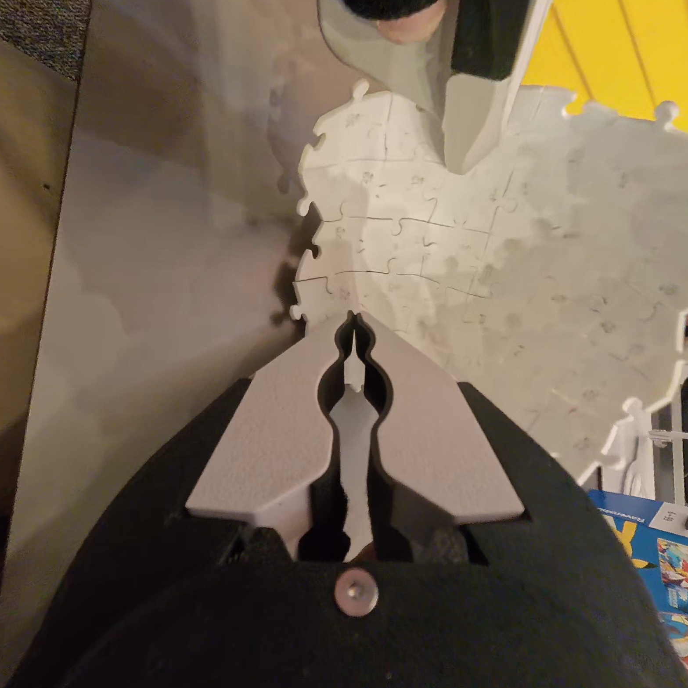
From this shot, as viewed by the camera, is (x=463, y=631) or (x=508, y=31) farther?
(x=508, y=31)

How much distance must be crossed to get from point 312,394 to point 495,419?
0.04 m

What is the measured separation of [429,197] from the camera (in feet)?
0.45

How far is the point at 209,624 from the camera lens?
4.6 centimetres

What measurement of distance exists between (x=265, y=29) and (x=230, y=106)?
0.131 feet

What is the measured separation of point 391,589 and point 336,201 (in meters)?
0.12

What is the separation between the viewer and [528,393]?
0.13 metres

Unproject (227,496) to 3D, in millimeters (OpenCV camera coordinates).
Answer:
(-22, 29, 67)

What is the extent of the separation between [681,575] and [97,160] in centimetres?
38.2

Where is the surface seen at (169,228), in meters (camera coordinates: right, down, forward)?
(-0.056, -0.037, 0.117)

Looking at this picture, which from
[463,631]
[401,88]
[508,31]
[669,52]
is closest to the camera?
[463,631]

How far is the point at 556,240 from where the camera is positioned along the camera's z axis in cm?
12.6

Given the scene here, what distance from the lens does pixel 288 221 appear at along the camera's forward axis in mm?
143

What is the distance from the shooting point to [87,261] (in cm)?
10.4

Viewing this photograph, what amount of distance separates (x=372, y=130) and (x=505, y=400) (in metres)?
0.11

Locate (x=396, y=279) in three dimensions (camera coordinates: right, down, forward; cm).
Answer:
(2.3, -2.8, 15.3)

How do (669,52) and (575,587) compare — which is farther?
(669,52)

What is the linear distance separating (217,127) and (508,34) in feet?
0.32

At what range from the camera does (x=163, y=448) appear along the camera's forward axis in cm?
7.6

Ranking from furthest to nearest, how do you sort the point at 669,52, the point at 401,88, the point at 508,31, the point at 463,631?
the point at 669,52, the point at 401,88, the point at 508,31, the point at 463,631

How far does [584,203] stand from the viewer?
0.12 metres

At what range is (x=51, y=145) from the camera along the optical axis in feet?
0.41

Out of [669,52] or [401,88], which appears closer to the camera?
[401,88]
